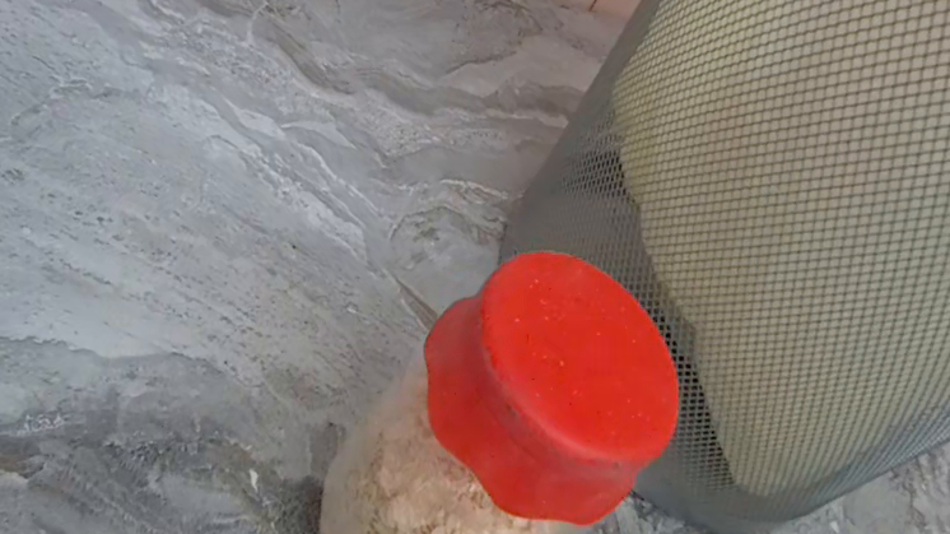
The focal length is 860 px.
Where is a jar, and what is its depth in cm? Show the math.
Location: (508, 437)
Opposite edges: (403, 373), (586, 526)
Size in the image = sqrt((586 - 403)**2 + (526 - 373)**2) = 239 px
Physical size ~ 6.5 cm
Distance from the camera = focal length * physical size / size in the image = 860 * 6.5 / 239 = 23.4 cm
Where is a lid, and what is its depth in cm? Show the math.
Location: (550, 367)
Opposite edges: (470, 297), (634, 477)
Size in the image = sqrt((634 - 470)**2 + (477 - 297)**2) = 244 px
Physical size ~ 6.1 cm
Distance from the camera = focal length * physical size / size in the image = 860 * 6.1 / 244 = 21.5 cm
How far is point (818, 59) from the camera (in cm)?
27.4
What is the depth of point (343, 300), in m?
0.373
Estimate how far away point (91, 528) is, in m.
0.274
